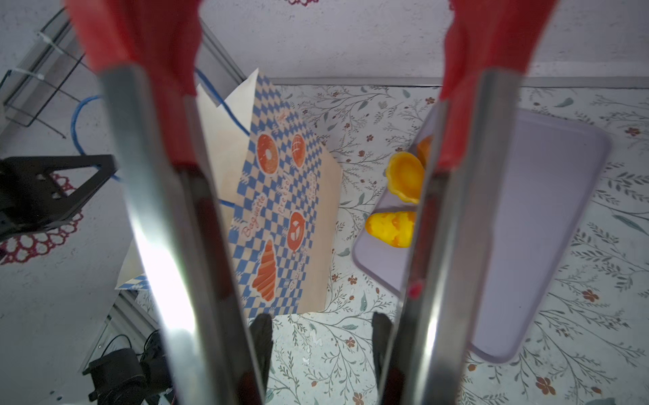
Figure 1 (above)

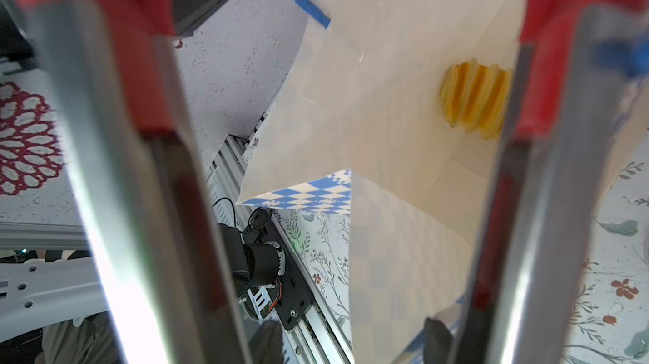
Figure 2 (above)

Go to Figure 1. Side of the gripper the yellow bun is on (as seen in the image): right
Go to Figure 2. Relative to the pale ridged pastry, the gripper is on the left.
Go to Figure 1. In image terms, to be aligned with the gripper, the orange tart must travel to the left.
